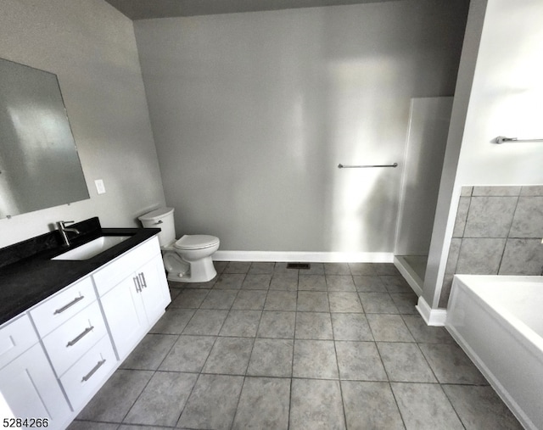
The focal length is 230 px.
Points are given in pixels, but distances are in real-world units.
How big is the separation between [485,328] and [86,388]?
2.29 m

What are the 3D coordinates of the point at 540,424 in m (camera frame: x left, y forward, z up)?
(-1.22, 1.03, -0.95)

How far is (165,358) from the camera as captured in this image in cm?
156

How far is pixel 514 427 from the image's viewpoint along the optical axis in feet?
3.63

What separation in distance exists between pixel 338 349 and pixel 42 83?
2.59m

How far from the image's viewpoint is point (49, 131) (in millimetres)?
1480

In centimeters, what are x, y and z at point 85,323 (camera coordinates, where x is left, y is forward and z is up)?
(100, 122, -58)

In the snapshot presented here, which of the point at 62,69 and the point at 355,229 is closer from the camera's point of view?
the point at 62,69

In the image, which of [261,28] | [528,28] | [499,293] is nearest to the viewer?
[528,28]

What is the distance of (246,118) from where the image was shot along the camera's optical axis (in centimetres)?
236

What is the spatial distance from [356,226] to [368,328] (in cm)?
114

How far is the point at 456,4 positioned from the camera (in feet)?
6.44

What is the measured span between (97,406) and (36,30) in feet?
7.42

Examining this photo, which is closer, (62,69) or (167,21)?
(62,69)

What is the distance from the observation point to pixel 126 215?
2.12 meters

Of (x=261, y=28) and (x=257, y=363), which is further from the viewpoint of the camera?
(x=261, y=28)

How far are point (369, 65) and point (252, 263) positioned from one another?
93.8 inches

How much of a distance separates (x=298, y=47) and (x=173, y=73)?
50.0 inches

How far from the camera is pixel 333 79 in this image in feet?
7.16

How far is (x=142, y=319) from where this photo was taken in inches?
65.6

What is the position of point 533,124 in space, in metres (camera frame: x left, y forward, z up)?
(-1.50, 1.31, 0.52)

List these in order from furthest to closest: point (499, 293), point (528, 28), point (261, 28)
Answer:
point (261, 28)
point (499, 293)
point (528, 28)

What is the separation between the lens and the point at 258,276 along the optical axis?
2.50 metres
